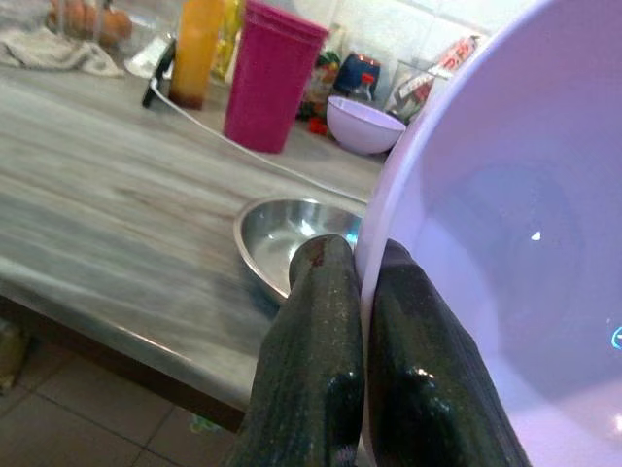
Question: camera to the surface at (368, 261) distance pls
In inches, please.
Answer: 2.8 inches

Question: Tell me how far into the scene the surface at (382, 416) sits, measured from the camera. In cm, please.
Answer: 6.3 centimetres

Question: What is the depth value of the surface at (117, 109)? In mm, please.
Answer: 472 millimetres

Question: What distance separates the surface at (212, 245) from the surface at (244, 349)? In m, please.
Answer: 0.100 metres

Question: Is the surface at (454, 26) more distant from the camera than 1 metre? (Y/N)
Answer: N

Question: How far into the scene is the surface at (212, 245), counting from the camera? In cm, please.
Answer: 29.4 centimetres

